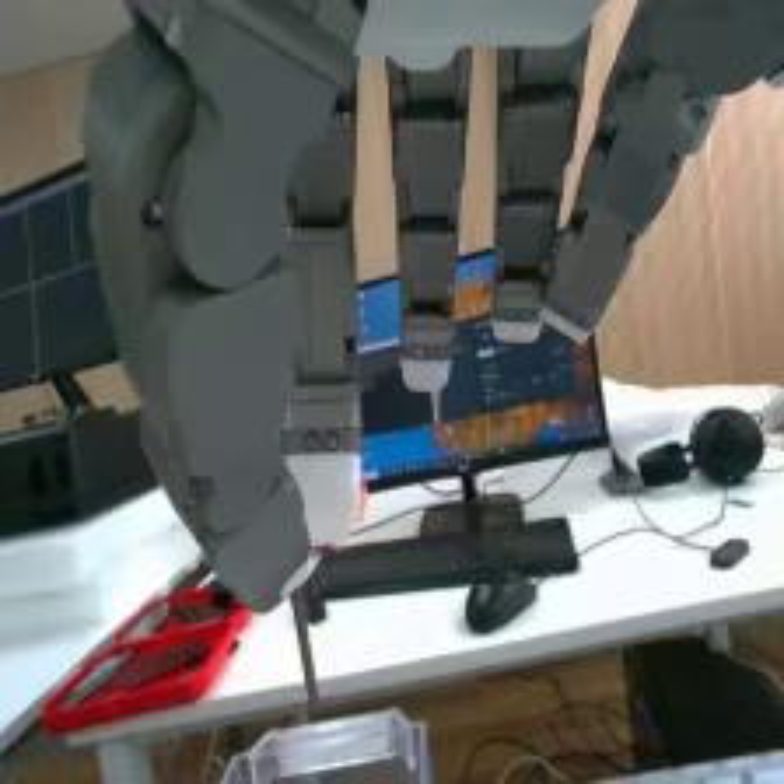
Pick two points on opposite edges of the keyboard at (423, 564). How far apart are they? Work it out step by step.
Physical size ≈ 41.4 cm
Edges: (315, 580), (572, 544)
Size in pixels = √((572 − 315)² + (580 − 544)²) = 260 px
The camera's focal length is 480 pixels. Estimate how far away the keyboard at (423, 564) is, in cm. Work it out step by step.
Depth = focal length × physical size / size in pixels = 480 × 41.4 / 260 = 76.4 cm
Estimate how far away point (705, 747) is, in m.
0.749
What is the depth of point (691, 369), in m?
2.416
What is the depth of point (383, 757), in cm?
25.4
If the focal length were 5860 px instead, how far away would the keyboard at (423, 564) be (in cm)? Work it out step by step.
Depth = focal length × physical size / size in pixels = 5860 × 41.4 / 260 = 933.1 cm
